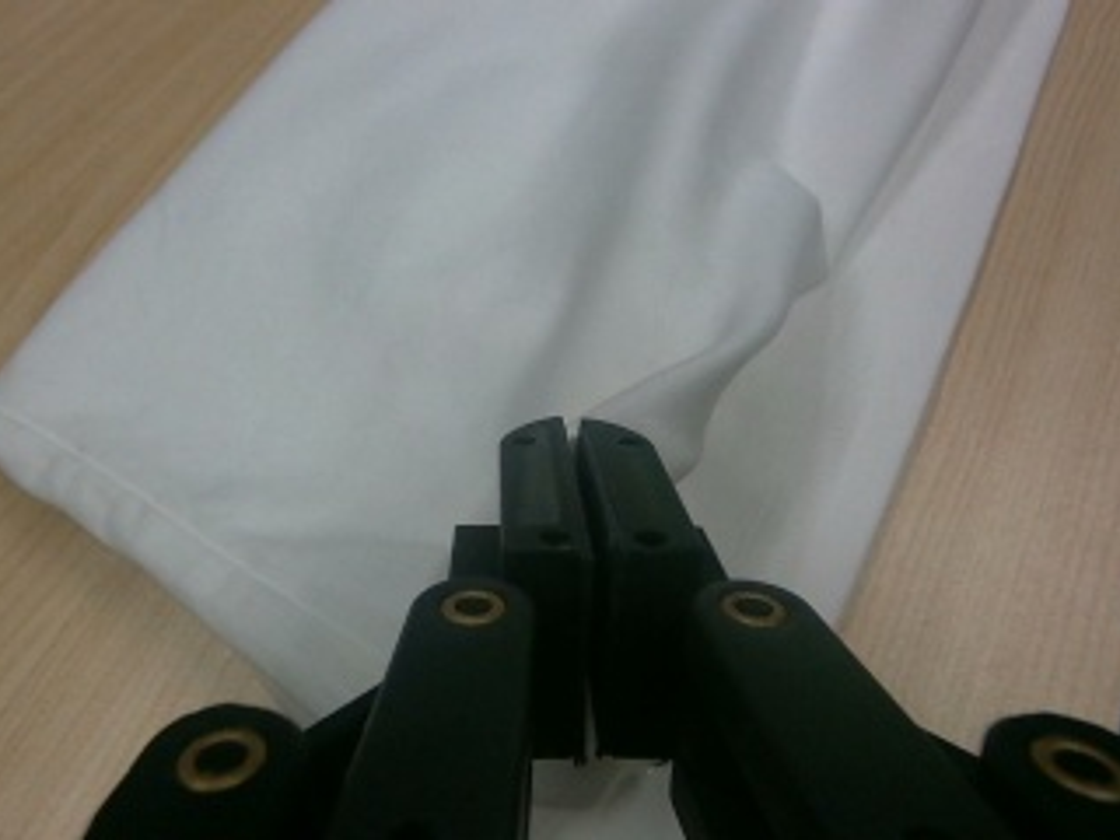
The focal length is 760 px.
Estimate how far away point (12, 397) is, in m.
0.170
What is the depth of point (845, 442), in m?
0.146
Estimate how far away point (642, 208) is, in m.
0.170
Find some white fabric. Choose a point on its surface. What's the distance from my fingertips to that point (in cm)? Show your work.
Where the fingertips would meet: pixel (558, 471), depth ≈ 11.4 cm
White fabric: pixel (502, 222), depth ≈ 17.1 cm
Forward = object depth - fingertip depth = 17.1 - 11.4 = 5.7 cm
Right of the fingertips ≈ -0.8 cm
Down from the fingertips ≈ -5.2 cm
Straight-line distance = √(forward² + right² + down²) = √(5.7² + (-0.8)² + (-5.2)²) = 7.8 cm
